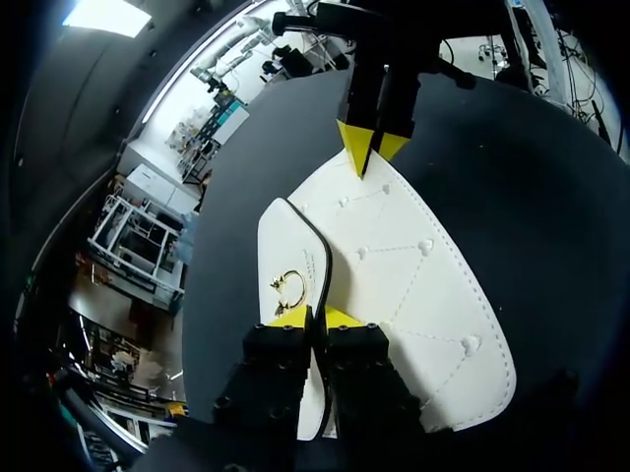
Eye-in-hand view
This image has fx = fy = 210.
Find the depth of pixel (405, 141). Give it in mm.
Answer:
130 mm
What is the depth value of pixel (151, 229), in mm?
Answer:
3082 mm
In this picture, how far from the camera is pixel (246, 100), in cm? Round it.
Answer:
414 cm
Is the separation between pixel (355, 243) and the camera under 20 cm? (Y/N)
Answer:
Y
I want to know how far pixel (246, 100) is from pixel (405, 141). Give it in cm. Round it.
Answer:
542 cm
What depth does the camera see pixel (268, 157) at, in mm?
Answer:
454 mm
